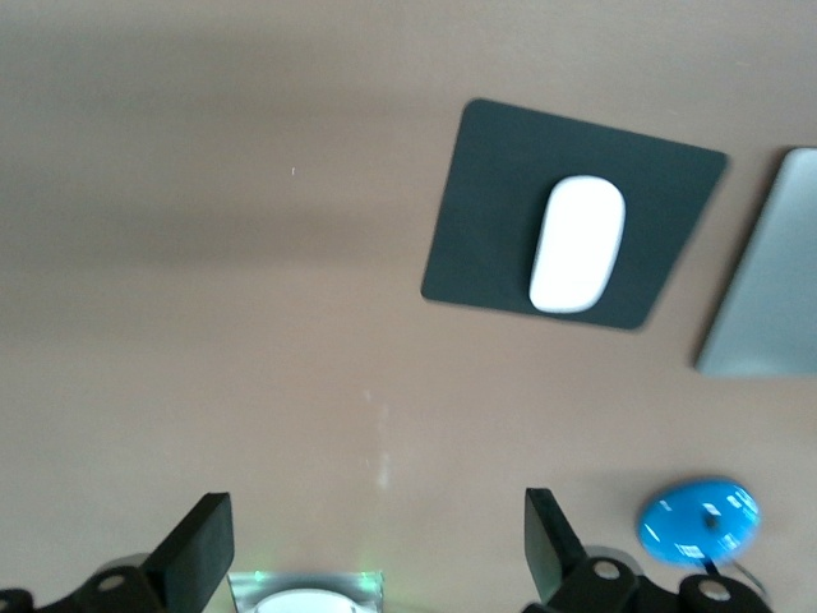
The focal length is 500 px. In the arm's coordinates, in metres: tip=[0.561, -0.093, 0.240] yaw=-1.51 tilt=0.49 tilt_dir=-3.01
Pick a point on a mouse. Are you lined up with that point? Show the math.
Mouse: pixel (582, 222)
Where the gripper would land: (383, 213)
Error right in the image ≈ 0.148 m
Error up in the image ≈ -0.005 m
Image right, in the arm's axes = (cos(yaw), sin(yaw)) = (cos(-1.51), sin(-1.51)) = (0.061, -0.998)
Image up, in the arm's axes = (-sin(yaw), cos(yaw)) = (0.998, 0.061)
Move = error right × image right + error up × image up = 0.148 × (0.061, -0.998) + (-0.005) × (0.998, 0.061) = (0.004, -0.148) m
Goal = tip + move = (0.561, -0.093) + (0.004, -0.148) = (0.565, -0.241) m
Distance to move = √(0.004² + (-0.148)²) = 0.148 m
Lined up (within 0.02 m)? 0.148 ≥ 0.02, so no
